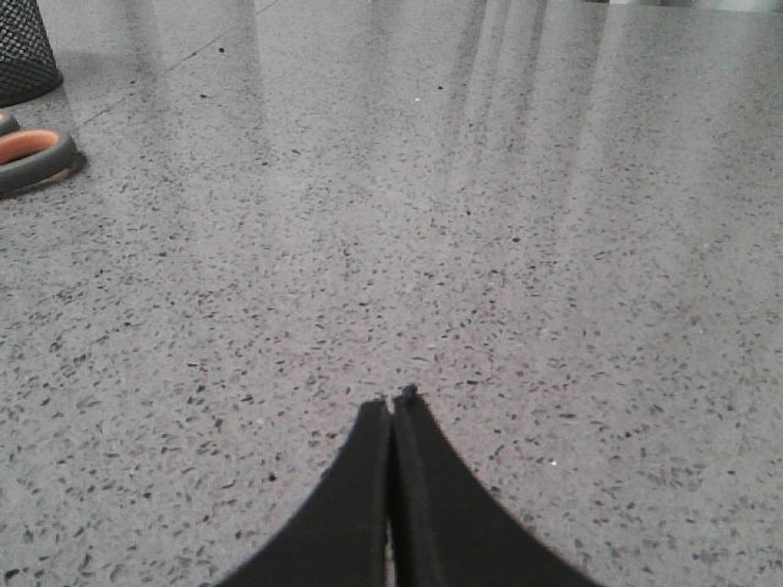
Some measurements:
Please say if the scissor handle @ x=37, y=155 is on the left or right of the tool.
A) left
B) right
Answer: A
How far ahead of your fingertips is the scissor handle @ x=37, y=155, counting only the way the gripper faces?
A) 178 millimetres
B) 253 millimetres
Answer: A
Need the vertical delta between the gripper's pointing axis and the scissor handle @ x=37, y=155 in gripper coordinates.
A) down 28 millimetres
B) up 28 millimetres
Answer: B
